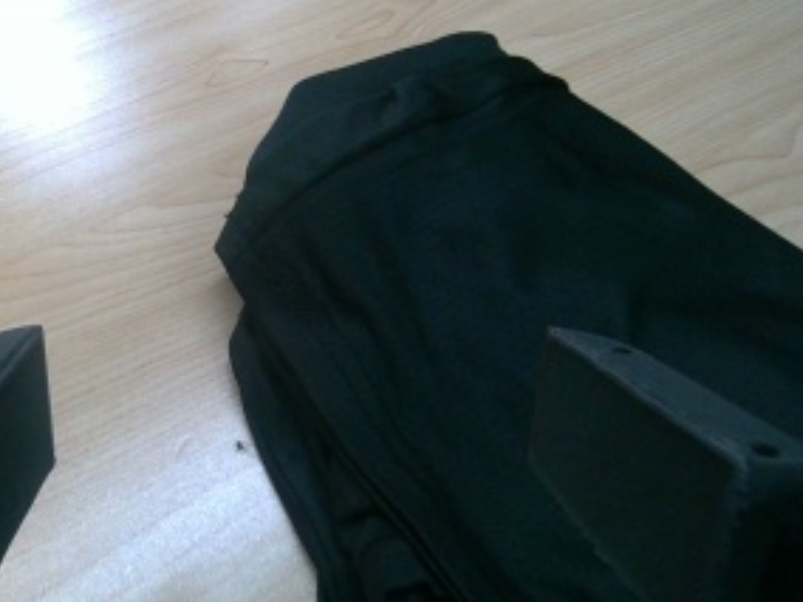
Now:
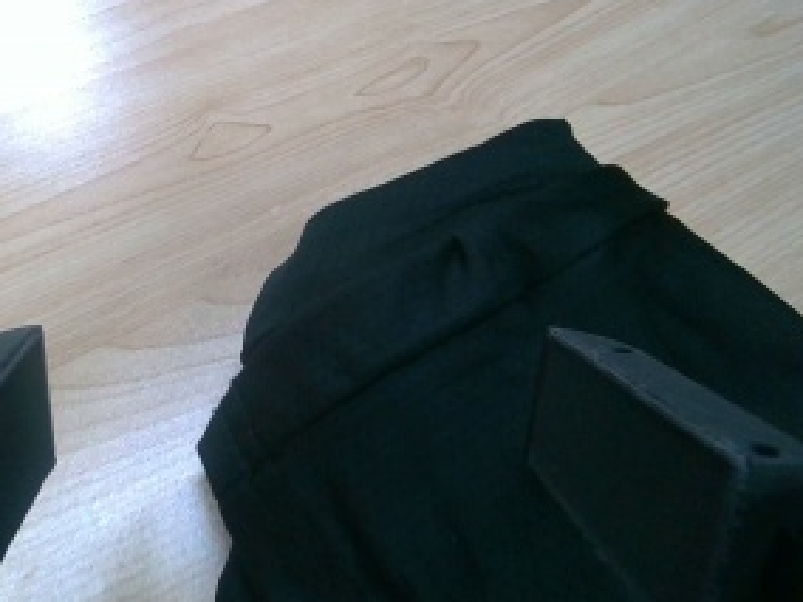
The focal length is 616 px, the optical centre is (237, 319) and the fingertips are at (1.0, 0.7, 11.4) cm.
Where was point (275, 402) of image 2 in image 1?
[265, 195]
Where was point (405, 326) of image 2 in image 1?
[353, 136]
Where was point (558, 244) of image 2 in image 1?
[466, 92]
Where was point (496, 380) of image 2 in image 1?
[419, 172]
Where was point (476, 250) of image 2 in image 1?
[403, 91]
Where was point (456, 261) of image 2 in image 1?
[391, 101]
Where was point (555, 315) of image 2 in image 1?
[463, 135]
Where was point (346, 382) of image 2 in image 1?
[312, 173]
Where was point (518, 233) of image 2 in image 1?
[435, 82]
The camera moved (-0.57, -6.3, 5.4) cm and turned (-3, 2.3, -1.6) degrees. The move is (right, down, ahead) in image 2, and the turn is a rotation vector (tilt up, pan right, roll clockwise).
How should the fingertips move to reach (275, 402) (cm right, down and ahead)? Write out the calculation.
In image 1: (265, 195)
Lens distortion: small
Without the rotation = (265, 195) rotated by (3, -2.3, 1.6) degrees = (244, 162)
Shift in y = 162 - 402 = -240 px
Pixels from centre = 162 - 319 = -157 px
Depth = (focal length * move down - pixels from centre * move ahead) / shift = (616 * (-6.3) - (-157) * 5.4) / (-240) = (-3880.8 - (-847.8)) / (-240) = -3033 / (-240) = 12.6 cm
Right of the camera = (x - centre x) * depth / focal length = (275 - 237) * 12.6 / 616 = 0.8 cm
Down from the camera = (y - centre y) * depth / focal length = (402 - 319) * 12.6 / 616 = 1.7 cm
From the fingertips = (right, down, depth) - fingertips = (0.8, 1.7, 12.6) - (1.0, 0.7, 11.4) = (-0.2, 1.0, 1.2) cm
Is that point where the fingertips would close? maybe
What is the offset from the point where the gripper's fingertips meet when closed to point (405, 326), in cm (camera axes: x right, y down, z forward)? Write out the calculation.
In image 1: (353, 136)
Lens distortion: small
Without the rotation = (353, 136) rotated by (3, -2.3, 1.6) degrees = (335, 105)
Shift in y = 105 - 326 = -221 px
Pixels from centre = 105 - 319 = -214 px
Depth = (focal length * move down - pixels from centre * move ahead) / shift = (616 * (-6.3) - (-214) * 5.4) / (-221) = (-3880.8 - (-1155.6)) / (-221) = -2725.2 / (-221) = 12.3 cm
Right of the camera = (x - centre x) * depth / focal length = (405 - 237) * 12.3 / 616 = 3.4 cm
Down from the camera = (y - centre y) * depth / focal length = (326 - 319) * 12.3 / 616 = 0.1 cm
From the fingertips = (right, down, depth) - fingertips = (3.4, 0.1, 12.3) - (1.0, 0.7, 11.4) = (2.4, -0.6, 0.9) cm
Is that point where the fingertips would close? maybe
